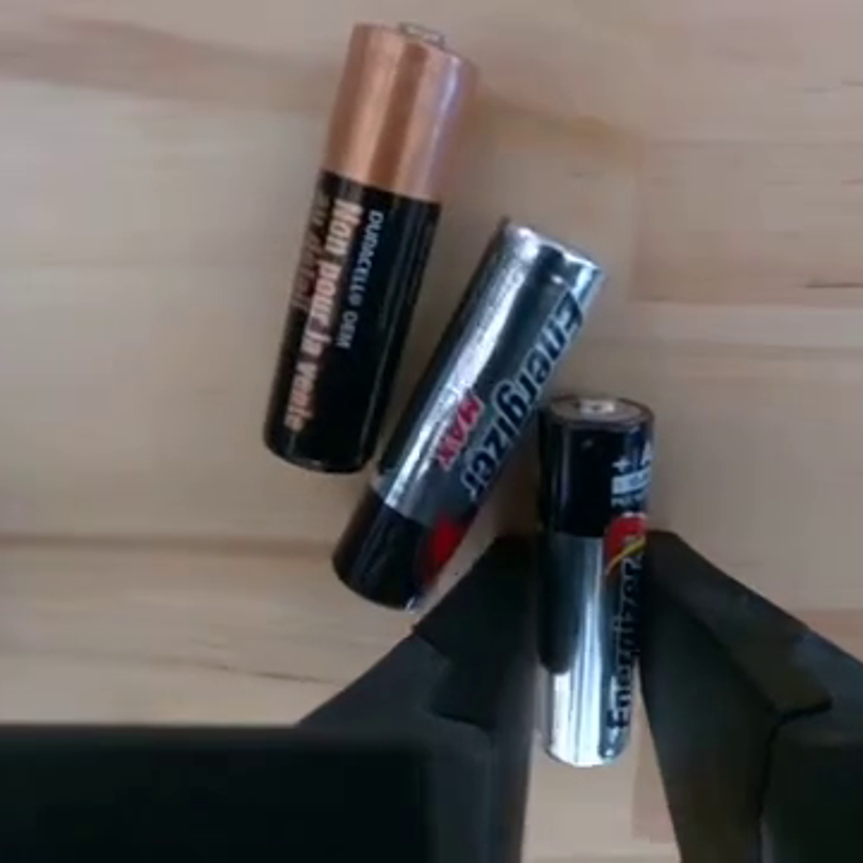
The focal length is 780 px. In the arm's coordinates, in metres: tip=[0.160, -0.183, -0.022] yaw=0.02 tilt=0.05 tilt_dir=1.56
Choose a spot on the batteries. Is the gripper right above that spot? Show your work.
Batteries: at (583, 564)
Going straight down, the gripper lands at: (579, 572)
Offset right in the image ≈ -0.003 m
Offset up in the image ≈ 0.013 m
Image right, in the arm's axes = (cos(yaw), sin(yaw)) = (cos(0.02), sin(0.02)) = (1.000, 0.020)
Image up, in the arm's axes = (-sin(yaw), cos(yaw)) = (-0.020, 1.000)
Move = offset right × image right + offset up × image up = -0.003 × (1.000, 0.020) + 0.013 × (-0.020, 1.000) = (-0.003, 0.013) m
New position = tip + move = (0.160, -0.183) + (-0.003, 0.013) = (0.157, -0.170) m
Distance to move = √((-0.003)² + 0.013²) = 0.013 m
Lined up (within 0.02 m)? 0.013 < 0.02, so yes
